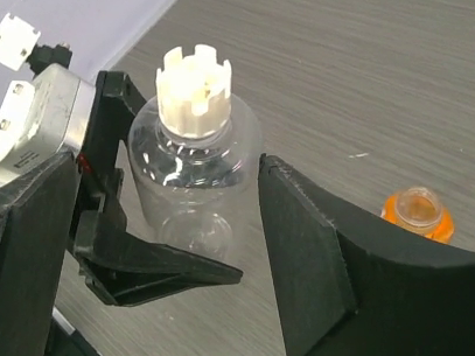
### Advising a photographer using on-camera flash on two matching objects: which risks being underexposed, the orange bottle at column 416, row 208 or the cream-white cap at column 191, row 83?
the orange bottle

### With y growing downward, would a filter keeping objects whose y is greater than the y of the orange bottle at column 416, row 208 keep the cream-white cap at column 191, row 83?
no

### Pulling the orange bottle at column 416, row 208 toward the side edge of the photo it's closest to: right or left?
right

### If this picture were rotated 180 degrees, would the orange bottle at column 416, row 208 end up to the left or right of the cream-white cap at column 191, row 83?
left

### If a sensor reports each object's distance from the lens in meters, which reading would be lower, the cream-white cap at column 191, row 83 or the orange bottle at column 416, row 208?
the cream-white cap

